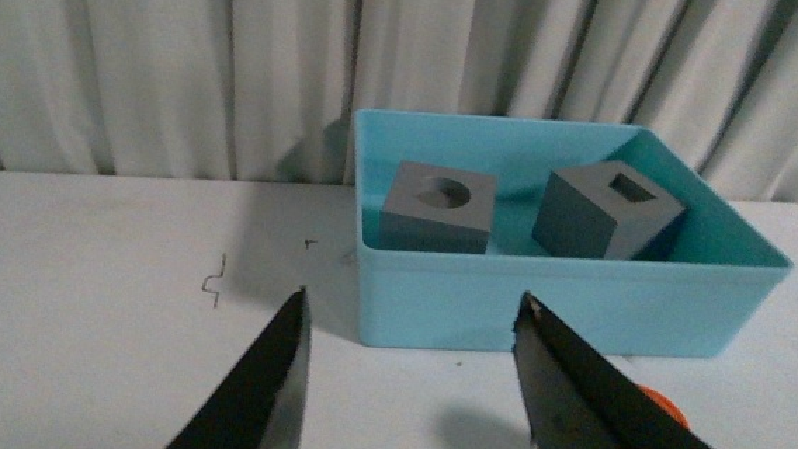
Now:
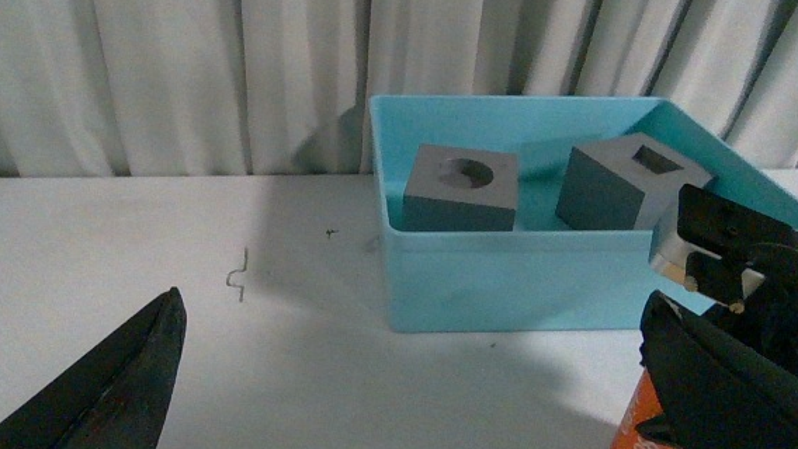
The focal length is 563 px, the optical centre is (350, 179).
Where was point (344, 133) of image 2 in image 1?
[329, 144]
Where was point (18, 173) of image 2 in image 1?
[3, 166]
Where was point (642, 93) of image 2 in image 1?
[624, 119]
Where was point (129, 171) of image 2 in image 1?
[114, 171]
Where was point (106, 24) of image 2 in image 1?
[96, 25]
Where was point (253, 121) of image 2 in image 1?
[239, 127]
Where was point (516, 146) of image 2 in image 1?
[498, 166]
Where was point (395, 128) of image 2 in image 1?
[379, 142]
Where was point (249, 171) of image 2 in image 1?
[233, 177]
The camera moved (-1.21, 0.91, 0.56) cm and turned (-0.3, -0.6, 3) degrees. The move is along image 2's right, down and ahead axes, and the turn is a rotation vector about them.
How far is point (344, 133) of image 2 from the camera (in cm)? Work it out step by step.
In image 1: (329, 144)
Lens distortion: small
Corrected for the turn = (329, 144) rotated by (0.3, 0.6, -3) degrees = (333, 142)
Disparity in x = 333 - 344 = -11 px
Pixels from centre = 333 - 350 = -17 px
Depth = (focal length * move right - pixels from centre * move ahead) / disparity = (563 * (-1.21) - (-17) * 0.56) / (-11) = (-681.23 - (-9.52)) / (-11) = -671.71 / (-11) = 61.1 cm
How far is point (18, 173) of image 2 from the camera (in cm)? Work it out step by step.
In image 1: (3, 166)
Lens distortion: small
Corrected for the turn = (3, 166) rotated by (0.3, 0.6, -3) degrees = (11, 181)
Disparity in y = 181 - 173 = 8 px, too small to triangulate
Depth by eye: about 62.6 cm
